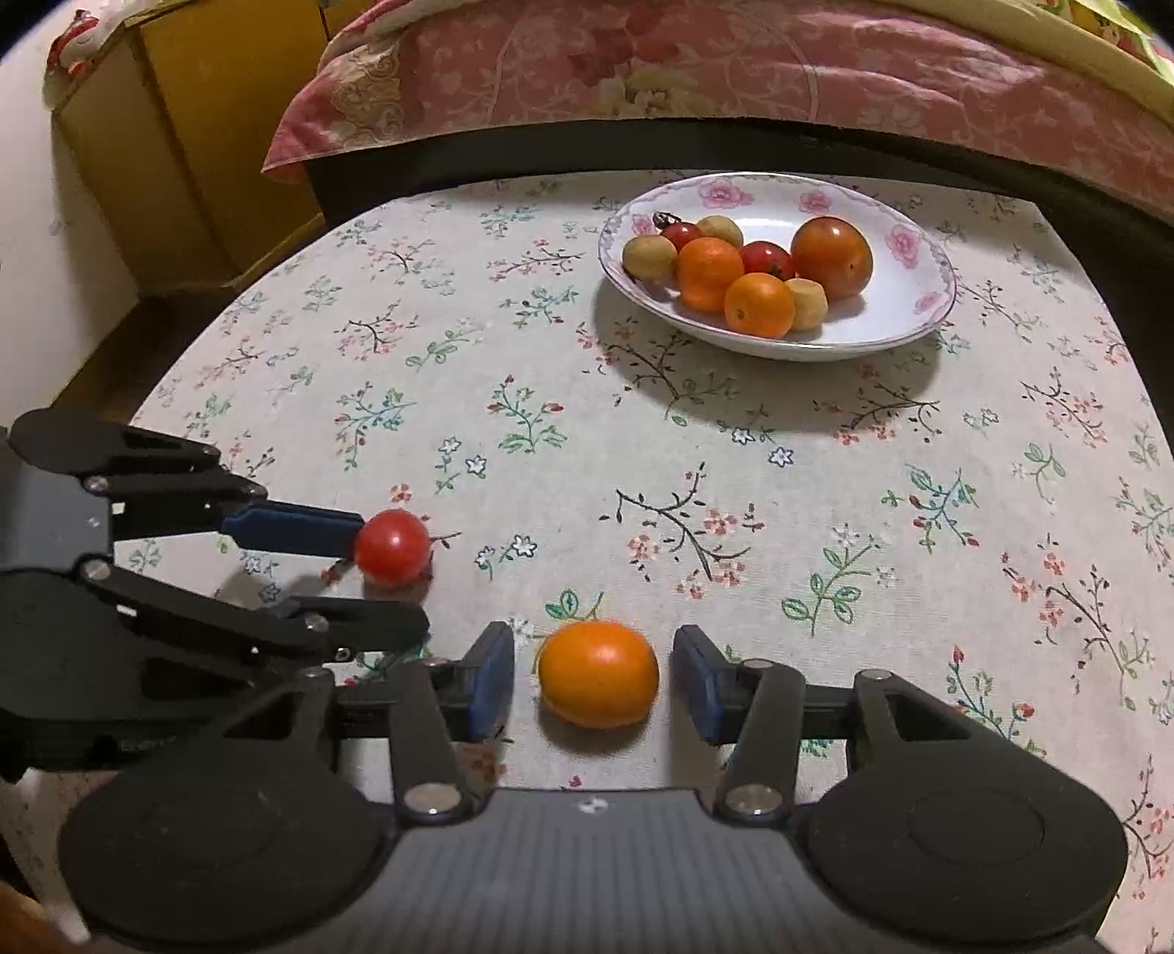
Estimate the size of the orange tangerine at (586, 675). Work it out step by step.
Real size ≈ 3.1 cm
Opposite edges: (537, 675), (660, 675)
Size in the image = 660 − 537 = 123 px
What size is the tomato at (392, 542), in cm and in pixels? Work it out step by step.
Real size ≈ 2.8 cm
Opposite edges: (392, 509), (392, 588)
Size in the image = 588 − 509 = 79 px
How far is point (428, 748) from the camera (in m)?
0.067
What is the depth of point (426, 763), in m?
0.063
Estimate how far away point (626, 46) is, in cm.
28.1
